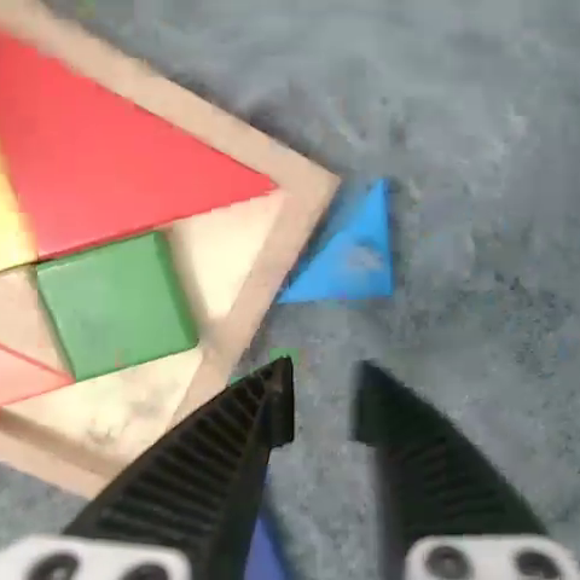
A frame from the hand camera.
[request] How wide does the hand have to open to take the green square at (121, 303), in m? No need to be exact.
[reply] about 0.04m
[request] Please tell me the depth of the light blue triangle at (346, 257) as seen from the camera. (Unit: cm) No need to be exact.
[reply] about 16cm
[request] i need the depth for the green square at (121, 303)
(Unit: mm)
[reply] about 154mm
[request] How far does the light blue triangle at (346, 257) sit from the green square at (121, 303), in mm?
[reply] about 65mm
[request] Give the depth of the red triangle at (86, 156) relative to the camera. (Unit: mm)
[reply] about 147mm
